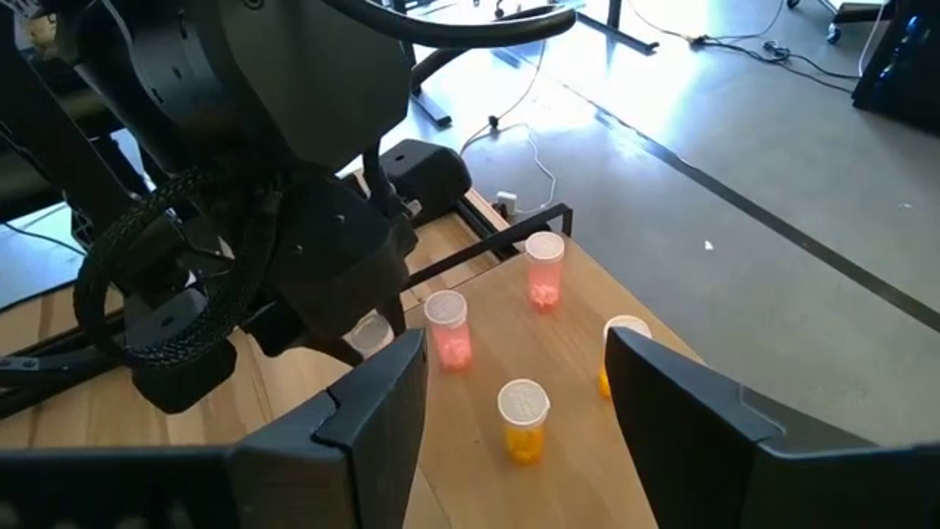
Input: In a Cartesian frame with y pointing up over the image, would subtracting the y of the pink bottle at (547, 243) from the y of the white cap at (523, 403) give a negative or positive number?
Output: negative
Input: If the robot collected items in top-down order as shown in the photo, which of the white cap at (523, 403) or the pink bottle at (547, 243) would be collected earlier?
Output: the pink bottle
